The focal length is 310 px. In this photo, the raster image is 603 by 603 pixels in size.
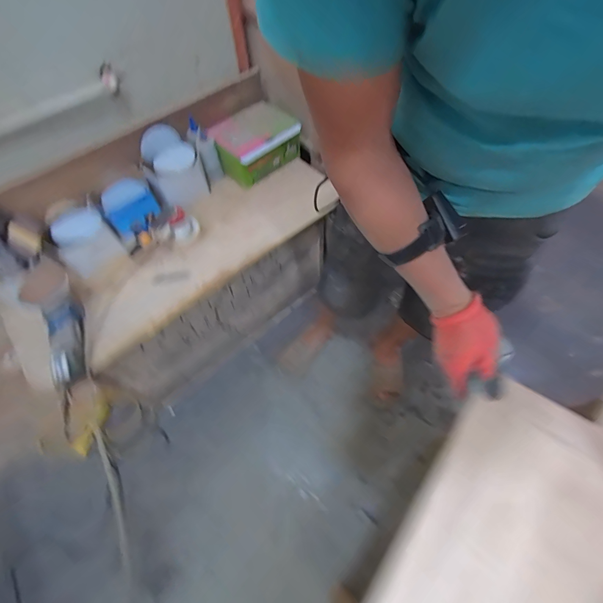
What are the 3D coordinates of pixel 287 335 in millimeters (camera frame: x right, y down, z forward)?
(-54, 134, 1228)

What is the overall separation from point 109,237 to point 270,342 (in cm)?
63.7

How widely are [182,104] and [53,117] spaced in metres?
0.321

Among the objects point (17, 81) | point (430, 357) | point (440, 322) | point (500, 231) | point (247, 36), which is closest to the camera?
point (440, 322)

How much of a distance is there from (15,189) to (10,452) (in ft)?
2.818

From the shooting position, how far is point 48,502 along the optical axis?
3.305 ft

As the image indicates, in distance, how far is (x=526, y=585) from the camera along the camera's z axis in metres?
0.304

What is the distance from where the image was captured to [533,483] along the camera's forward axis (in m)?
0.344

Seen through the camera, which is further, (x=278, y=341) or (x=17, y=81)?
(x=278, y=341)

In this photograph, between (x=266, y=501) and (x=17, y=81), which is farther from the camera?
(x=266, y=501)

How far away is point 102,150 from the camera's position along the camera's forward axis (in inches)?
33.38

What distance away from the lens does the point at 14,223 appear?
77.9 centimetres

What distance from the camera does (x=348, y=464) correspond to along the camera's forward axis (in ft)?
3.429

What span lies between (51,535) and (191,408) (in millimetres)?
546

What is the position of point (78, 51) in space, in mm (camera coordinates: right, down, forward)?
(-513, -576, 719)

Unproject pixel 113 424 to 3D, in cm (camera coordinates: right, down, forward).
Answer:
(-68.9, 44.9, 114.2)

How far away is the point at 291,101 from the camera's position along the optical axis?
3.406 feet

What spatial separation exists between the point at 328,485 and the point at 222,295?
0.708 metres

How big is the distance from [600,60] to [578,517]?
406mm

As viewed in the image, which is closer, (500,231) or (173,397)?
(500,231)

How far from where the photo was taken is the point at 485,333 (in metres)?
0.385

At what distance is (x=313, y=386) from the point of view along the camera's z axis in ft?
3.871

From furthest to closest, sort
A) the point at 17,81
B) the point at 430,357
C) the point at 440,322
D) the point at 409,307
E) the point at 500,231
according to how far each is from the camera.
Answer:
1. the point at 430,357
2. the point at 409,307
3. the point at 17,81
4. the point at 500,231
5. the point at 440,322
